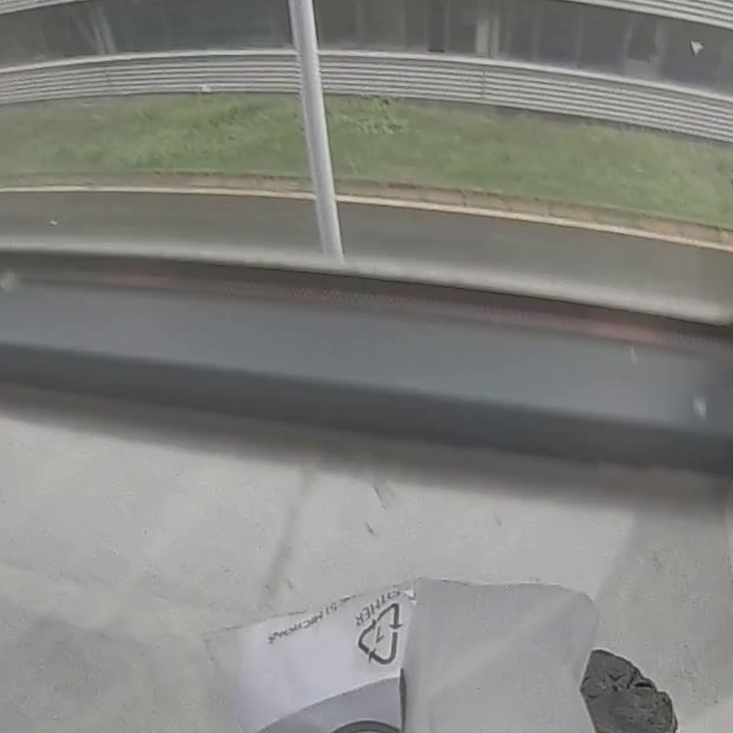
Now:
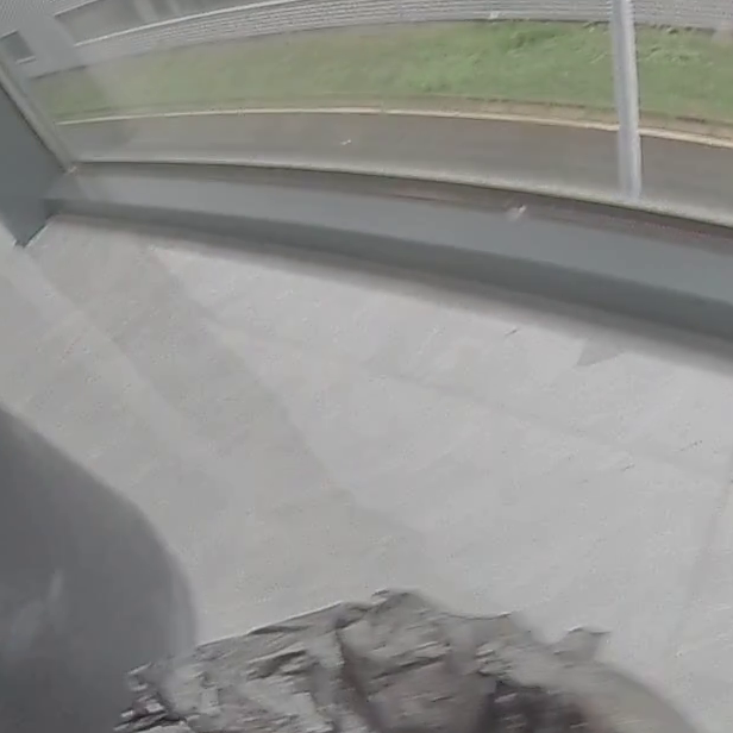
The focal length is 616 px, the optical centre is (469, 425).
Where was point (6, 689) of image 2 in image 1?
out of view
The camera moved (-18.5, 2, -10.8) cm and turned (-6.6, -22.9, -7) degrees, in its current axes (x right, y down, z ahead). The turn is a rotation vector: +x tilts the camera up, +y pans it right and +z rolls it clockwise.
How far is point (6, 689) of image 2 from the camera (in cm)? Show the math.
In image 1: out of view, so can't triangulate
Depth ≈ 27.0 cm
